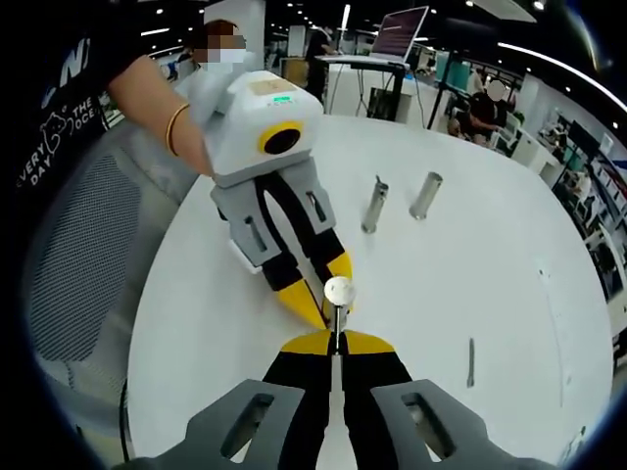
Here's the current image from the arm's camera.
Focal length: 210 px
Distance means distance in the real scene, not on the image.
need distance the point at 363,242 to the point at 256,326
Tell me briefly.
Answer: ~141mm
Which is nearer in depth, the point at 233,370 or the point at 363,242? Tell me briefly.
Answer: I'd say the point at 233,370.
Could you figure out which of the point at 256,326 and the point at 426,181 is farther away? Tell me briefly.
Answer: The point at 426,181.
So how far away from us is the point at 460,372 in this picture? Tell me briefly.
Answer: Its depth is about 137mm.
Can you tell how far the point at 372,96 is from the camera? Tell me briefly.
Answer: 1603mm from the camera.
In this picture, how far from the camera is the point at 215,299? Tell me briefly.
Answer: The point at 215,299 sits about 173mm away.
